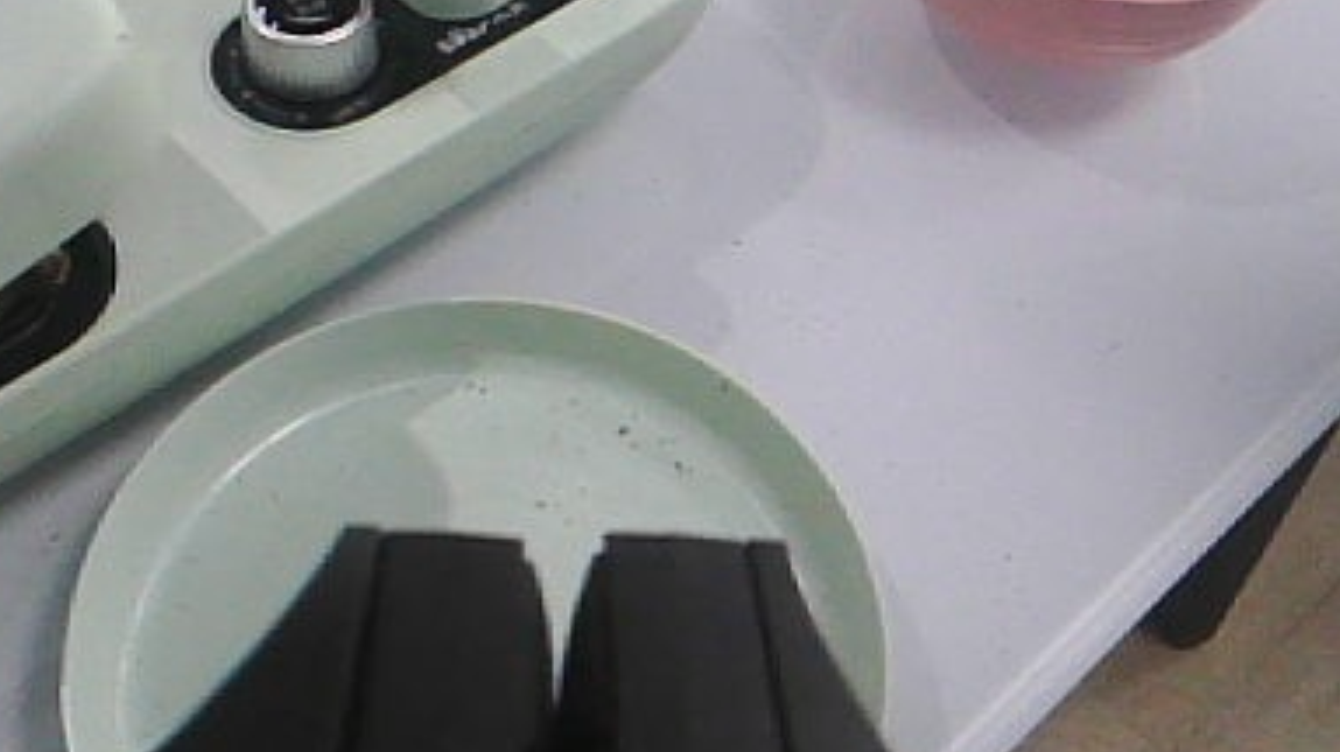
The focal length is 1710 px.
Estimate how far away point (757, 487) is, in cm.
42.7
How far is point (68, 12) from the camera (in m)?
0.35
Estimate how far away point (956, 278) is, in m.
0.48
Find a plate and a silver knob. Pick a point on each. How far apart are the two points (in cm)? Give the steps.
Plate: pixel (544, 424), depth ≈ 44.1 cm
Silver knob: pixel (309, 12), depth ≈ 42.9 cm
Difference in the image plane ≈ 12.0 cm
Depth difference = 44.1 − 42.9 = 1.2 cm
Distance = √(difference in the image plane² + depth difference²) = √(12.0² + 1.2²) = 12.1 cm
